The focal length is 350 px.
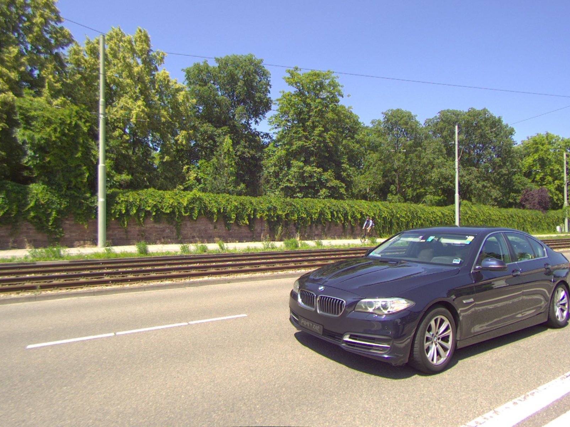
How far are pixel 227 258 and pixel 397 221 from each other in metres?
21.0

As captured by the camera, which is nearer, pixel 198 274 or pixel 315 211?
pixel 198 274

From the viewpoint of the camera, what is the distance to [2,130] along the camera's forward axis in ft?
56.4

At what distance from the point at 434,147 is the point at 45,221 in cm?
4061

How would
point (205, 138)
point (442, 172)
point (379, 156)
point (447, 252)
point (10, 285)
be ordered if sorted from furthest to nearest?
1. point (379, 156)
2. point (442, 172)
3. point (205, 138)
4. point (10, 285)
5. point (447, 252)

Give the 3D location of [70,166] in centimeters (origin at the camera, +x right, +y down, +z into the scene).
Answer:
(-1077, -225, 1717)

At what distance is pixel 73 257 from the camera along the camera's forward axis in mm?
12834

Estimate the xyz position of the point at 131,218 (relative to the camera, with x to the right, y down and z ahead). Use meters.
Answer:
(-8.47, 0.28, 18.97)

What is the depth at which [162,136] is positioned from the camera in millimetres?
27243

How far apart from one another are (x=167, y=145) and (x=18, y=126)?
10007mm

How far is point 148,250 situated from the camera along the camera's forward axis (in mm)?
14859

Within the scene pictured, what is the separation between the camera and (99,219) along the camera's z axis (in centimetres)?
1745

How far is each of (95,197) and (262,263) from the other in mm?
10631

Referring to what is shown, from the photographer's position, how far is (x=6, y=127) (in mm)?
16948

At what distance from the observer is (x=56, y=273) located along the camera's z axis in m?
9.19

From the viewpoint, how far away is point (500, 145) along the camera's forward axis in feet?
158

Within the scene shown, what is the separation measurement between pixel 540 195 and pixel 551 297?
50.5 metres

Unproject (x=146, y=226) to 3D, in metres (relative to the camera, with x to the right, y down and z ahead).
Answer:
(-7.80, 0.70, 19.40)

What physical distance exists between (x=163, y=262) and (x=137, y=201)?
7.92 m

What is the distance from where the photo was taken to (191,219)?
2088cm

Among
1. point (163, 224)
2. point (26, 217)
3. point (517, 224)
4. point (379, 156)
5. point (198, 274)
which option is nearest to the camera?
point (198, 274)

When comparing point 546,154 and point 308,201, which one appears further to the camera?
point 546,154

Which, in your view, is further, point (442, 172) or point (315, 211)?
point (442, 172)
